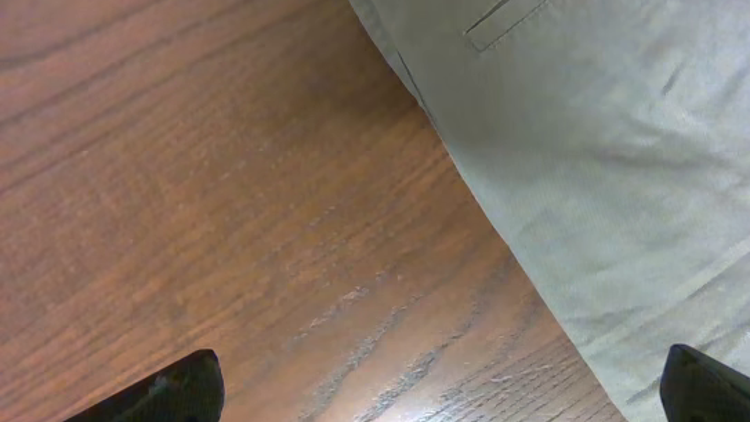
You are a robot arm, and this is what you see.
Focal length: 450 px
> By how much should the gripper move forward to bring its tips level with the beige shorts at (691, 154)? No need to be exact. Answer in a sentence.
The remaining forward travel before the fingers are even with the beige shorts at (691, 154) is 11 centimetres.
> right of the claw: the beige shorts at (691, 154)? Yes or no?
yes
